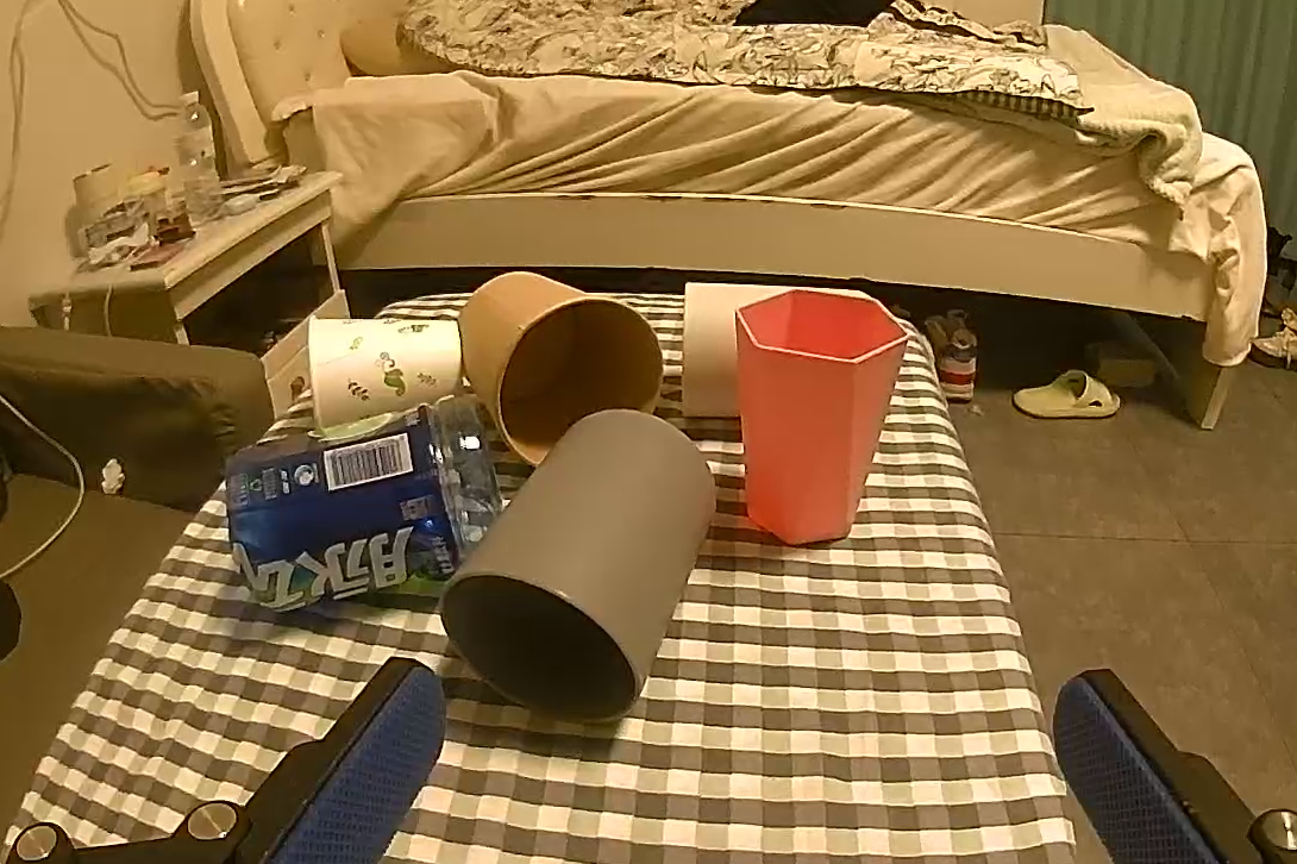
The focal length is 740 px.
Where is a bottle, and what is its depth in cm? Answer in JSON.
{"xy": [194, 131], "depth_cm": 76.9}
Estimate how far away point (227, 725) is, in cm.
21.3
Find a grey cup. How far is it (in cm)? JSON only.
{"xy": [571, 588], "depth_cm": 20.4}
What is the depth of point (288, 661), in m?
0.241
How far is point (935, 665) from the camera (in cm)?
26.6
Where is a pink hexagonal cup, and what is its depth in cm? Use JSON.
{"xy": [796, 411], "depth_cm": 27.9}
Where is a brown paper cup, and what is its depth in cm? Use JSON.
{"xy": [551, 357], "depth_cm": 40.3}
